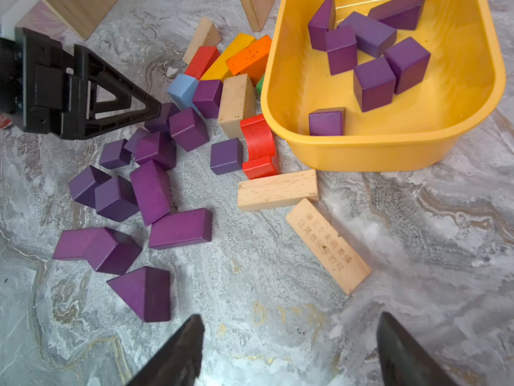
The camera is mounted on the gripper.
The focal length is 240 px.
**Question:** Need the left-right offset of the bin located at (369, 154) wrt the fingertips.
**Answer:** 5.9 cm to the right

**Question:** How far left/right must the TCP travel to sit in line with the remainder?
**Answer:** 13.9 cm to the left

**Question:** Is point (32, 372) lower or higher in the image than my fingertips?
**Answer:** lower

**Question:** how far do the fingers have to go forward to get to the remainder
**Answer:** 15.5 cm

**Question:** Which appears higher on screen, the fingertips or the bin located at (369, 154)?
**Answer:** the bin located at (369, 154)

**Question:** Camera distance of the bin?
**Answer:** 17.3 cm

